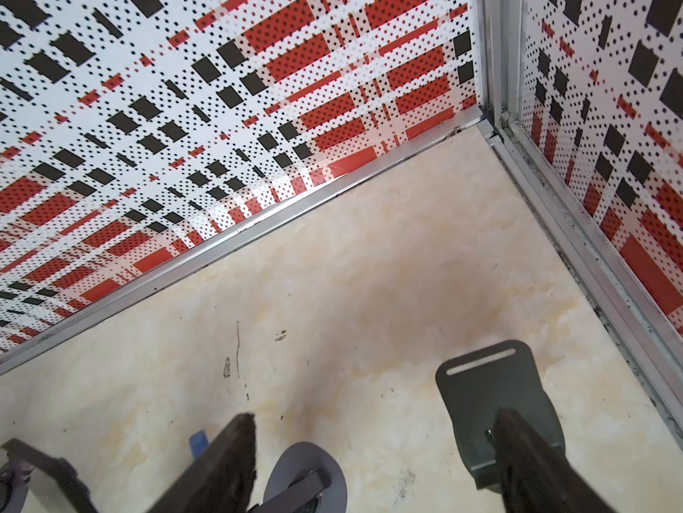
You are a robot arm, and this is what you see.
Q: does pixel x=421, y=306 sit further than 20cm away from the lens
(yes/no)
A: yes
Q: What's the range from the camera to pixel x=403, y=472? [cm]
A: approximately 27.6cm
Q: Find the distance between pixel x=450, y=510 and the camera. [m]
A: approximately 0.252m
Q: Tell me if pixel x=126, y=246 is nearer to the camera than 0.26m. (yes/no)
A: no
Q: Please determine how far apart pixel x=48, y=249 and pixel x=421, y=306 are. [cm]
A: approximately 52.1cm
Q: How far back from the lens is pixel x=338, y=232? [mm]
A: approximately 404mm
